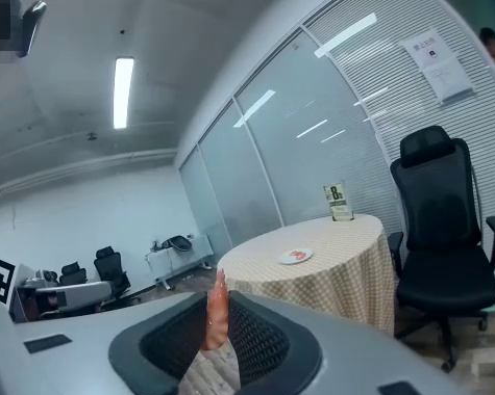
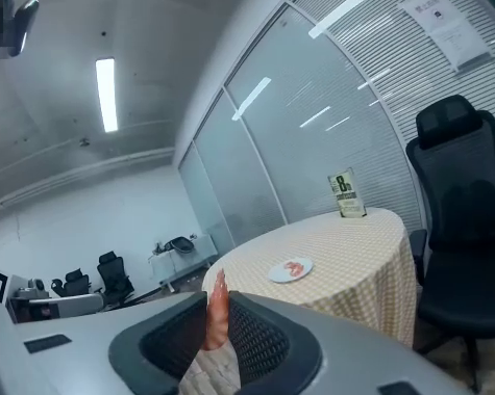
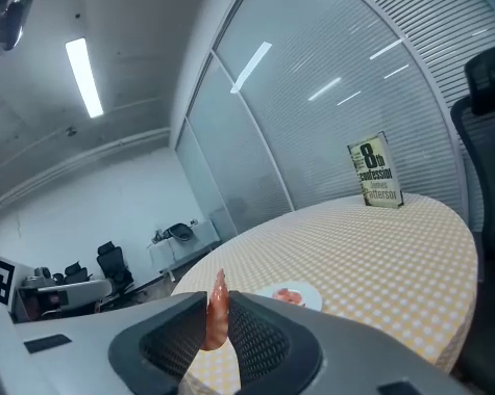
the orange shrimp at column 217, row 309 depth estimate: 0.09 metres
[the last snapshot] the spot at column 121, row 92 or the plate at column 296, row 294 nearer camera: The plate at column 296, row 294
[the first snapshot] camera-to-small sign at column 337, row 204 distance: 1.00 metres
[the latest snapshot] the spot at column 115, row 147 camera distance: 2.14 metres
